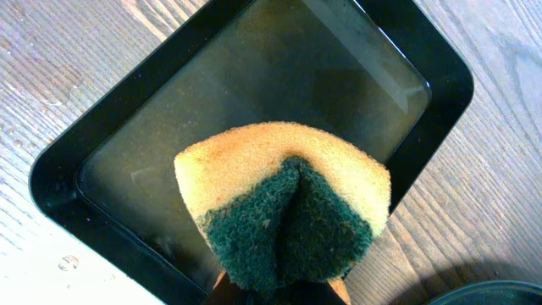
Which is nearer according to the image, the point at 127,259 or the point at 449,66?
the point at 127,259

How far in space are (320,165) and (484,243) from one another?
29.9 cm

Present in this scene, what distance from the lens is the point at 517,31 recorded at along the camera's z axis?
0.963 feet

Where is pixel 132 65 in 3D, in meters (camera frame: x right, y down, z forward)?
(-0.100, -0.062, 0.193)

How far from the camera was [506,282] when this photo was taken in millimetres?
258

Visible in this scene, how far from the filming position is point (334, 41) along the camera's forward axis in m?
0.232

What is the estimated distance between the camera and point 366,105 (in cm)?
23.8

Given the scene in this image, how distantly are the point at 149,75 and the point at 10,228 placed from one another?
130 mm

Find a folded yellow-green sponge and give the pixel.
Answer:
(284, 203)

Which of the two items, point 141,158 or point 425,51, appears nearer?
point 141,158

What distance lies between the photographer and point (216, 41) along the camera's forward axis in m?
0.207

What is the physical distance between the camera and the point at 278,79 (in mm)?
218

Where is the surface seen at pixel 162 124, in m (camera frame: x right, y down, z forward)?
(-0.079, -0.020, 0.195)

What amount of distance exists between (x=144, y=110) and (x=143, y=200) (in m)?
0.063

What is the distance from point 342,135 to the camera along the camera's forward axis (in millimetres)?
231

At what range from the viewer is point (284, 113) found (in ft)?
0.718

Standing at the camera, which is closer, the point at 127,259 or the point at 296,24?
the point at 127,259

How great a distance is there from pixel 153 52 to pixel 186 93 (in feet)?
0.141
